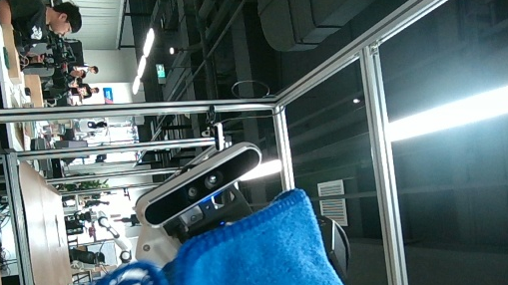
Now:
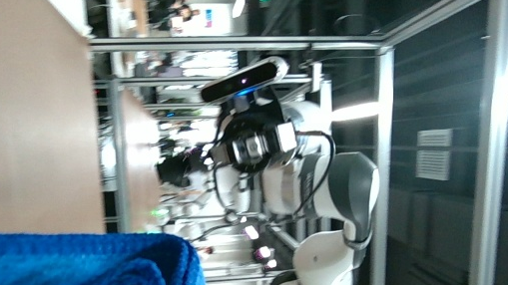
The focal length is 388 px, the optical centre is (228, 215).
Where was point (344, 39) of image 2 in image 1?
[241, 101]
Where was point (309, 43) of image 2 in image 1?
[209, 106]
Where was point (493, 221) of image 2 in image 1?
[400, 252]
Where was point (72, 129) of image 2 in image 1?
out of view
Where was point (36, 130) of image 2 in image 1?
out of view
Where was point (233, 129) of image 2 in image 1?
moved
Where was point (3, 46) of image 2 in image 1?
out of view
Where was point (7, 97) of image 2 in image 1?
out of view
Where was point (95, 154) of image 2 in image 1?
out of view
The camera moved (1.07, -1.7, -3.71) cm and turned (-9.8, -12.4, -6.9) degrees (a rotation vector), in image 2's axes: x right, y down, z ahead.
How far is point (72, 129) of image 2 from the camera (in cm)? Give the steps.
Match in image 1: out of view, so can't triangulate
Estimated depth ≈ 116.3 cm
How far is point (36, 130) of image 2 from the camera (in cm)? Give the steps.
Match in image 1: out of view, so can't triangulate
Estimated depth ≈ 88.9 cm
